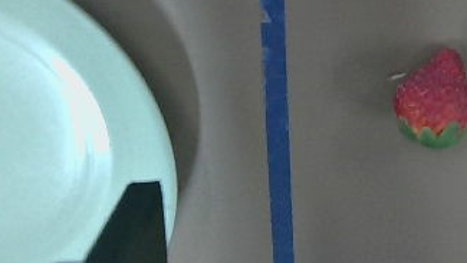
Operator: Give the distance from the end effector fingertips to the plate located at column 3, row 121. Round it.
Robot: About 18 centimeters.
